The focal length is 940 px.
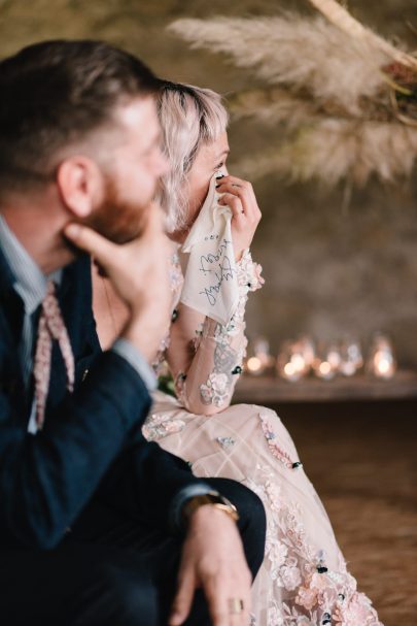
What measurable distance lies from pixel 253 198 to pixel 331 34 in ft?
9.34

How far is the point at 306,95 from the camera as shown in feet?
20.5

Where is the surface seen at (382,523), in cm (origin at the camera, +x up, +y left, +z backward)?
(-86, -71, -386)

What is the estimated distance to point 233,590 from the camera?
1.45 m

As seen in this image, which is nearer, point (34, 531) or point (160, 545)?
point (34, 531)

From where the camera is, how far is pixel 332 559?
2.26m

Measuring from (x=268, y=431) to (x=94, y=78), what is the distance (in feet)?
3.85

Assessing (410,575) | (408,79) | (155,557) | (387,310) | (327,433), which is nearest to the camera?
(155,557)

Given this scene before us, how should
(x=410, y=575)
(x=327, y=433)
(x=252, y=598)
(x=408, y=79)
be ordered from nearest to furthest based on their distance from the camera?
(x=252, y=598) → (x=410, y=575) → (x=408, y=79) → (x=327, y=433)

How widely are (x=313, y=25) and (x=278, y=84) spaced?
1250mm

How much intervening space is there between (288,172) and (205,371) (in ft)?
16.7

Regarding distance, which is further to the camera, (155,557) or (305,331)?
(305,331)

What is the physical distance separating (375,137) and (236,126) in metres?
1.40

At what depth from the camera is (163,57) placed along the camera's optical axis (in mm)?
6945

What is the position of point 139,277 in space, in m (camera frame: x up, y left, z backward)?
(0.05, 0.10, -1.40)

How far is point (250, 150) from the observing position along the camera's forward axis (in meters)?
7.27

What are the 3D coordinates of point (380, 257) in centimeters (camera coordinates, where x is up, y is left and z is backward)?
(44, -136, -743)

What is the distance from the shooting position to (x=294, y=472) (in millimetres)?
2307

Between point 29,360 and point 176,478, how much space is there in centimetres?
33

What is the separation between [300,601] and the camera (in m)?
2.15

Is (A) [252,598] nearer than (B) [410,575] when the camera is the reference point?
Yes

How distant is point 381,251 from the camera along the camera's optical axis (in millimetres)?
7430

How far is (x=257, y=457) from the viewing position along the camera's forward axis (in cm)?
227
